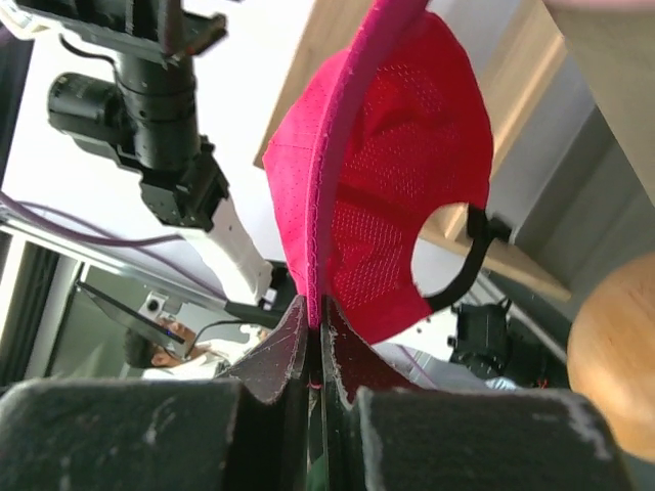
How much distance separates the camera from point [553, 90]?
A: 1233 mm
B: 682 mm
Answer: B
How far is point [529, 59] from where the picture was taken?
A: 148 mm
B: 488 mm
C: 269 mm
D: 82 mm
Answer: B
What's the z-distance of point [185, 127] from the camera?
A: 1502 mm
B: 339 mm
C: 557 mm
D: 915 mm
Answer: B
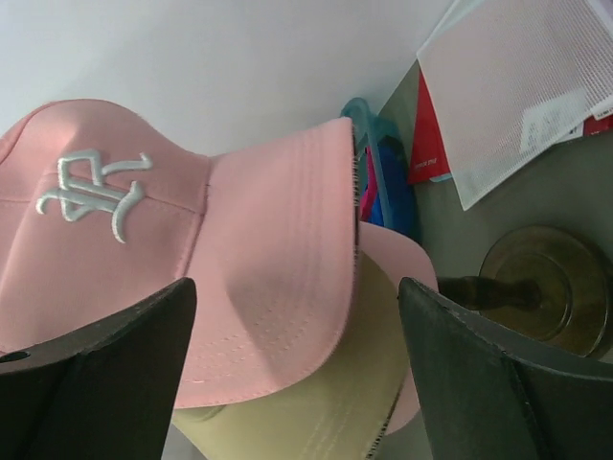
How much distance separates the camera from point [202, 212]?
A: 196 mm
B: 93 mm
Answer: A
How far is point [126, 188] from where the picture was taken?
A: 185 mm
B: 562 mm
C: 981 mm
D: 322 mm
Answer: A
What's the z-distance of point [213, 275] from the camera?
A: 367 mm
B: 184 mm
Answer: B
